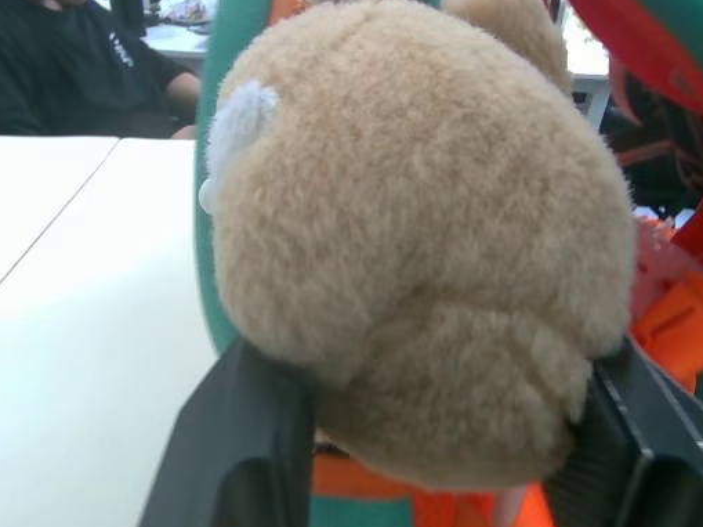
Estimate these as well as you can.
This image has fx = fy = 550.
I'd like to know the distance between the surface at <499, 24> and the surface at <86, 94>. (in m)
0.970
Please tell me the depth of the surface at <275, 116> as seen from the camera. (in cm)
7.0
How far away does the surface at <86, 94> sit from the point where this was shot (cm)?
90.1
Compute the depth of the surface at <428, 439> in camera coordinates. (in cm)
6.8
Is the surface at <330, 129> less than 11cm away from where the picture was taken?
yep
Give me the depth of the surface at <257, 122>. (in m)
0.070
